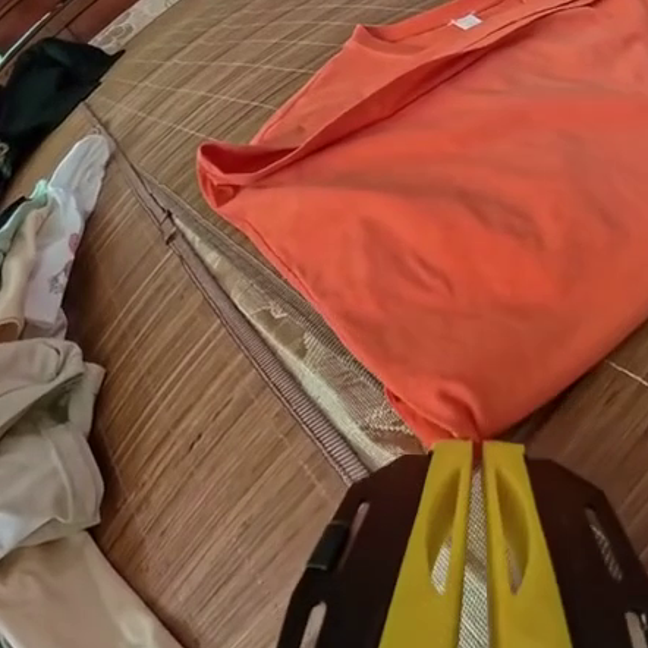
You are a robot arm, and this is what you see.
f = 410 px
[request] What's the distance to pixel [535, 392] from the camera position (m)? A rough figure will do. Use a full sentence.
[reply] The distance from the camera to pixel [535, 392] comes out to 0.20 metres.
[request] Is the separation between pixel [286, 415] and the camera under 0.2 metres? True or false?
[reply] False.
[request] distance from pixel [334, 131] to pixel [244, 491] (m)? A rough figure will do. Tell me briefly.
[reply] Pixel [334, 131] and pixel [244, 491] are 0.32 metres apart.
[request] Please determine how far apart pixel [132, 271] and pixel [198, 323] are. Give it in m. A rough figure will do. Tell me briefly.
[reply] Between pixel [132, 271] and pixel [198, 323], the distance is 0.17 metres.
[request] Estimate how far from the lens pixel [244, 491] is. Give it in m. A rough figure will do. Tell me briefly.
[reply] Judging by eye, pixel [244, 491] is 0.28 metres from the camera.
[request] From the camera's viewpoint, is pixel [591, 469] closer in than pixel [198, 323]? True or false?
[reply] True.
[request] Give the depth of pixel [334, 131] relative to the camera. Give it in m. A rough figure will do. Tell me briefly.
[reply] Pixel [334, 131] is at a depth of 0.39 metres.
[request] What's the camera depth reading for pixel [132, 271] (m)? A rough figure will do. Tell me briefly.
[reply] Pixel [132, 271] sits 0.49 metres from the camera.
